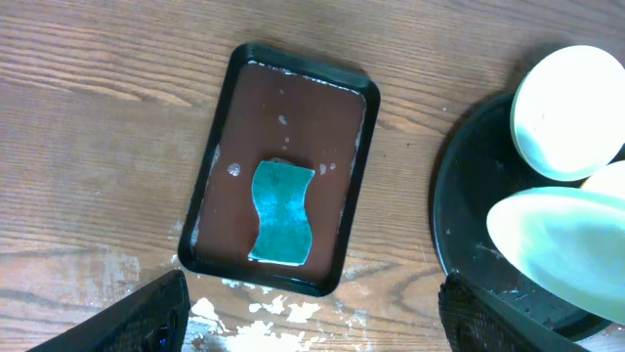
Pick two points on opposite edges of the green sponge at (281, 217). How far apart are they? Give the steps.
Actual span ≈ 12.2 cm
Edges: (279, 263), (284, 163)
Span in pixels = sqrt((284 - 279)^2 + (263 - 163)^2) = 100 px
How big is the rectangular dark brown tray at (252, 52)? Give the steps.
Actual span ≈ 28.4 cm
Edges: (254, 282), (309, 59)
Span in pixels = sqrt((309 - 254)^2 + (282 - 59)^2) = 230 px
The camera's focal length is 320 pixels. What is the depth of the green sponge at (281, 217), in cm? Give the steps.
Distance = focal length * actual span / span in pixels = 320 * 12.2 / 100 = 39.0 cm
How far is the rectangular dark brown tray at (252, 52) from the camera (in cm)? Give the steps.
Distance = focal length * actual span / span in pixels = 320 * 28.4 / 230 = 39.5 cm
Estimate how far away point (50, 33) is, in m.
0.373
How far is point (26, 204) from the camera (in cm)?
35.8
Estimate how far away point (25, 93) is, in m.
0.365
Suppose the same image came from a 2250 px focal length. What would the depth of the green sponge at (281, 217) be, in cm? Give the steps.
Distance = focal length * actual span / span in pixels = 2250 * 12.2 / 100 = 274.5 cm
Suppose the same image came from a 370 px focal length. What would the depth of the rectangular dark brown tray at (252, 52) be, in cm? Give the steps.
Distance = focal length * actual span / span in pixels = 370 * 28.4 / 230 = 45.7 cm
